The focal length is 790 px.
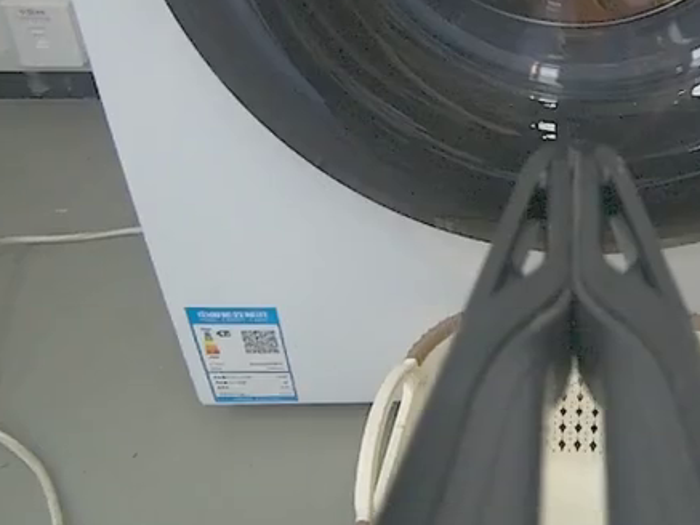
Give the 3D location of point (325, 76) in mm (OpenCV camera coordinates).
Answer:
(-15, -108, 473)

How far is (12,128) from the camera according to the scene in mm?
1217

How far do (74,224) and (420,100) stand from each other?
64.9 cm

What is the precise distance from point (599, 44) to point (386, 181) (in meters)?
0.165

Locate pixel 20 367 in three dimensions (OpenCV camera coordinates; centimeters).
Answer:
(-29.5, 9.1, 86.4)

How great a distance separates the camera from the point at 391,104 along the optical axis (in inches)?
18.92

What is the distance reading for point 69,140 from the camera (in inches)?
46.37

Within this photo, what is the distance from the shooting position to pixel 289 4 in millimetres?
452

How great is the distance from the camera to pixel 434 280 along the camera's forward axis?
1.994ft

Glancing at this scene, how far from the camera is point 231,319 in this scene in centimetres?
66.7

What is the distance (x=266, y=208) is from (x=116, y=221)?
18.75 inches

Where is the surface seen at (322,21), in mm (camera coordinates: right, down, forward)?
(-17, -137, 459)

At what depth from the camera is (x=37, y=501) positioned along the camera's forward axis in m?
0.746

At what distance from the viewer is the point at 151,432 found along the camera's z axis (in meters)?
0.776

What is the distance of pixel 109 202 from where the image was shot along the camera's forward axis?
3.442ft
